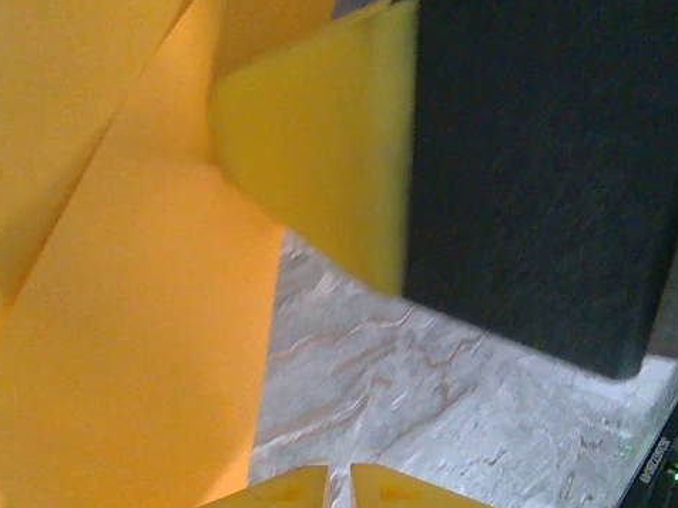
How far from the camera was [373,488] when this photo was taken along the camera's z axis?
7.8 cm

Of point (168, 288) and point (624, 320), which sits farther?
point (168, 288)

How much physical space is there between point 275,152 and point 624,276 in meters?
0.047

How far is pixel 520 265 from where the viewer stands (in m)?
0.068

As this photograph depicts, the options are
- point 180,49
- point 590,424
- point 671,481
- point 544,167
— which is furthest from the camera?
point 671,481

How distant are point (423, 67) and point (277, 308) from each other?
6.0 cm

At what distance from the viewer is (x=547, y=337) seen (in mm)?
71

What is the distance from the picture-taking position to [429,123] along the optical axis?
62 millimetres

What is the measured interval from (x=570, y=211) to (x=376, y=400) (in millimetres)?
85

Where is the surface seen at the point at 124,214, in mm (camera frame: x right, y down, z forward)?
(-32, -6, 83)

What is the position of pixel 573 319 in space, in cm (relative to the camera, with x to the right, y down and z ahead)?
(2.9, 0.8, 7.0)

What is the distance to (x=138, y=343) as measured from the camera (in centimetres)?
8.8

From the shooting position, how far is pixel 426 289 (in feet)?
0.233

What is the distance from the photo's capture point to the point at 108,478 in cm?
8.7

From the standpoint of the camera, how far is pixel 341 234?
73 millimetres

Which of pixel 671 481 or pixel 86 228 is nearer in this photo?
pixel 86 228

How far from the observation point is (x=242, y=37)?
9.3cm

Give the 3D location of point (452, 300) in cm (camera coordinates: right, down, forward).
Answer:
(1.4, 0.6, 7.1)

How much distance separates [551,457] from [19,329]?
0.730 ft

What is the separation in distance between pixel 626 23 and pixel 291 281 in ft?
0.233

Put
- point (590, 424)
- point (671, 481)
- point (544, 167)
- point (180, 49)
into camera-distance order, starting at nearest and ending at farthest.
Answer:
point (544, 167) < point (180, 49) < point (590, 424) < point (671, 481)

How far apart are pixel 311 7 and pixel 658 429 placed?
38.9 cm
